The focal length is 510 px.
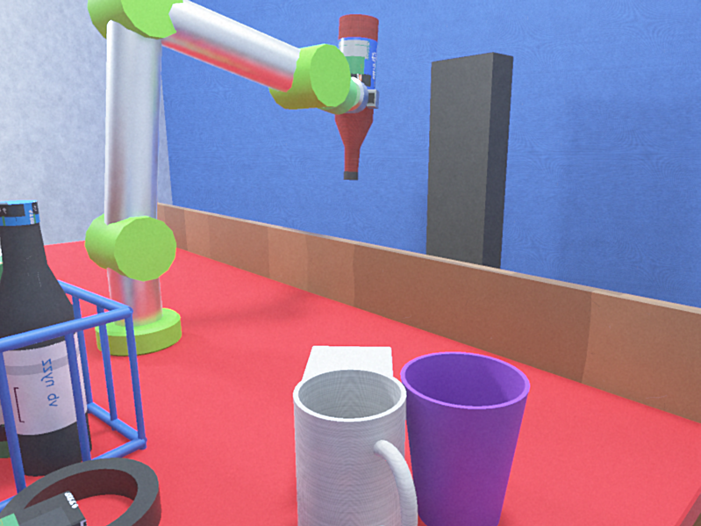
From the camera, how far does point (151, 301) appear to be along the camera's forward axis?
2.286 feet

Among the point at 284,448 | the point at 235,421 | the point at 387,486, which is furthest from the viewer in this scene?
the point at 235,421

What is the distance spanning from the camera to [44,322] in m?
0.41

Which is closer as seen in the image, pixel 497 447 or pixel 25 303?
pixel 497 447

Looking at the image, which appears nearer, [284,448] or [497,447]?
[497,447]

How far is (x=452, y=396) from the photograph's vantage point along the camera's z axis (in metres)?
0.41

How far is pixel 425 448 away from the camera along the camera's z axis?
349 mm

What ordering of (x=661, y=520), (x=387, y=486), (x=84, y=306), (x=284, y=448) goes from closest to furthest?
(x=387, y=486) → (x=661, y=520) → (x=284, y=448) → (x=84, y=306)

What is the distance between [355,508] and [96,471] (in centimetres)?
22.2

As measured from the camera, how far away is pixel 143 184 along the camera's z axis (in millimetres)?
664

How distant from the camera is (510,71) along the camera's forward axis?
240.1 centimetres

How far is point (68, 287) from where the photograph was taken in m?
0.51

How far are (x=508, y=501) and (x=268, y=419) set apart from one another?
0.800ft

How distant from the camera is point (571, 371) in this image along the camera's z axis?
600mm

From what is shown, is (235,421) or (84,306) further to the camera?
(84,306)

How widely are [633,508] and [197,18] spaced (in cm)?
70.9

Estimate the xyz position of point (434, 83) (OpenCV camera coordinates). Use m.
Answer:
(0.425, -0.901, 2.550)

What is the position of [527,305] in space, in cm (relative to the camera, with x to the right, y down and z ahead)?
(22.1, 5.3, 62.9)

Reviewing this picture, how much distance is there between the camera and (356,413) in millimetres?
386

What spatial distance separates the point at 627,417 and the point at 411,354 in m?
0.26

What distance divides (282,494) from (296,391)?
11.8 cm

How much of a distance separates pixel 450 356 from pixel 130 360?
279 mm

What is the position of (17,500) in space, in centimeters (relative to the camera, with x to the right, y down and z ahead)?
(-24.2, 17.3, 36.7)
